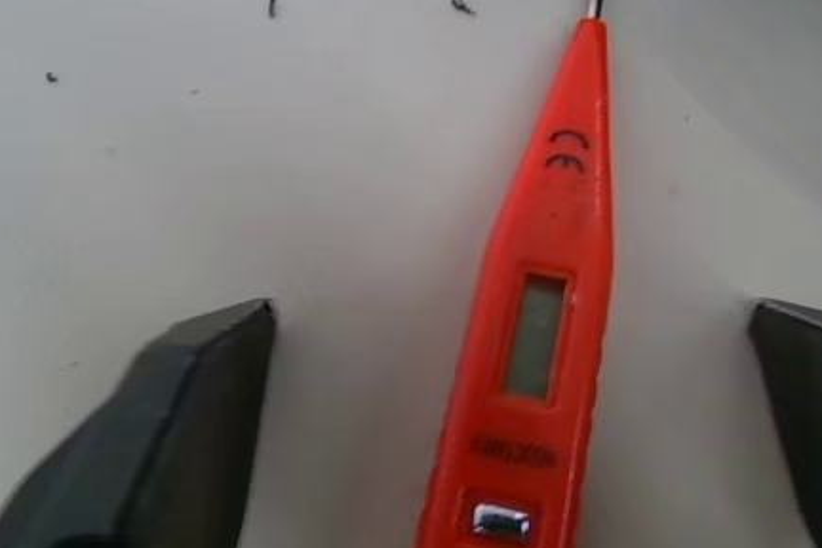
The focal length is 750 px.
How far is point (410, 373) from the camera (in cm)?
9.8
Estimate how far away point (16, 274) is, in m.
0.103
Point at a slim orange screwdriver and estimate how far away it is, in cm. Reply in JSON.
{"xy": [535, 381], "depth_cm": 8.8}
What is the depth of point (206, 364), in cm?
7.5
